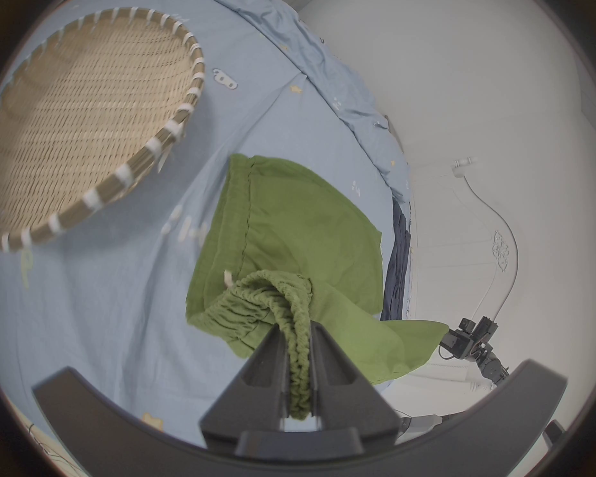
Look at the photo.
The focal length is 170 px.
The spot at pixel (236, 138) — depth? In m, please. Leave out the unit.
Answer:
0.204
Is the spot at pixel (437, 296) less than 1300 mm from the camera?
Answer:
Yes.
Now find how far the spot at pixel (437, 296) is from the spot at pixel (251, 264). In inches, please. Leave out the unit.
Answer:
40.3
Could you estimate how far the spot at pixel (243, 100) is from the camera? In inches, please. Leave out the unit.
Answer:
8.5
